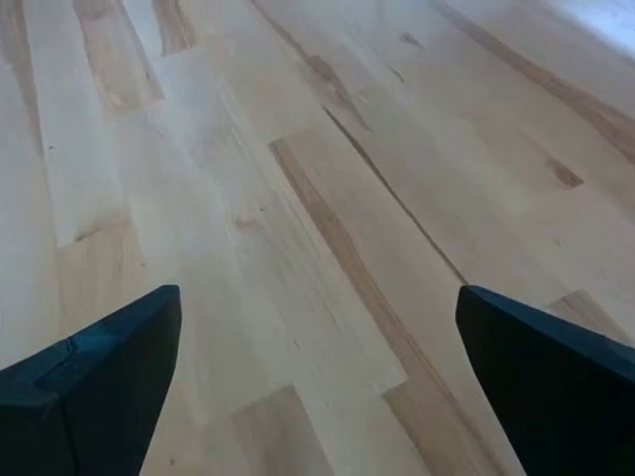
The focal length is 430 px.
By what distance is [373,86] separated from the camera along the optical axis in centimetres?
27.9

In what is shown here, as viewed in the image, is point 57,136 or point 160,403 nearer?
point 160,403

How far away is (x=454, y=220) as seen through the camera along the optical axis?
0.220 metres

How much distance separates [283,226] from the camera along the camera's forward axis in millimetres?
225

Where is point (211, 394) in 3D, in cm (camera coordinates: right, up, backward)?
(-4.6, -6.7, -18.1)

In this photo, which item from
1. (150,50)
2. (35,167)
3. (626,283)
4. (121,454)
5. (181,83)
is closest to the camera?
(121,454)

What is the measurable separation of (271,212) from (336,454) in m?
0.121

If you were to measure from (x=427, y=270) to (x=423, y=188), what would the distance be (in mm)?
49

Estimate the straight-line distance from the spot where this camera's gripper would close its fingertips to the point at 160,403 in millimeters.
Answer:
46

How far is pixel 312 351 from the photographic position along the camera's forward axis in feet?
0.619

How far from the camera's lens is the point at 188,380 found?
184 millimetres

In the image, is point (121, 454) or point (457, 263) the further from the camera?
point (457, 263)

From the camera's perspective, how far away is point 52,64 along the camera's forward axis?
327 millimetres

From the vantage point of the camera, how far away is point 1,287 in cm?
21.6

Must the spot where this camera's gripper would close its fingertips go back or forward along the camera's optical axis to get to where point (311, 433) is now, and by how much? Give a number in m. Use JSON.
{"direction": "forward", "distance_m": 0.061}

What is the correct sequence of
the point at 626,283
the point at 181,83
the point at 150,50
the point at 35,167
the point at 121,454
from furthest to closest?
the point at 150,50
the point at 181,83
the point at 35,167
the point at 626,283
the point at 121,454

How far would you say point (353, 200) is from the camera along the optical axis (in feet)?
0.757

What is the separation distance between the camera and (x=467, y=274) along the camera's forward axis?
0.667ft

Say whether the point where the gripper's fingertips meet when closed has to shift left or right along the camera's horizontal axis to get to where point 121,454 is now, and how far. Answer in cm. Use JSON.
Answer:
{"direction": "left", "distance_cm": 3.9}

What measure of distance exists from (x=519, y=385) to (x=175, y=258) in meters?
0.175

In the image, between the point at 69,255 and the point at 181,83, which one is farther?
the point at 181,83

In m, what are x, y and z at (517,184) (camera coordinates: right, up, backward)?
(0.103, 0.028, -0.229)

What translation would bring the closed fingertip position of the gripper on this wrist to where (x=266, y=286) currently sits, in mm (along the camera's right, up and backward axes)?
(-28, -5, -97)

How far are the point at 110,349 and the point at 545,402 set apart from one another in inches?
3.04

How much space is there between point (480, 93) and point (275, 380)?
0.208m

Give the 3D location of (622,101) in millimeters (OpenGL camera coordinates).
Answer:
(174, 79, -256)

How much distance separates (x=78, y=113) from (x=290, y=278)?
20.5 cm
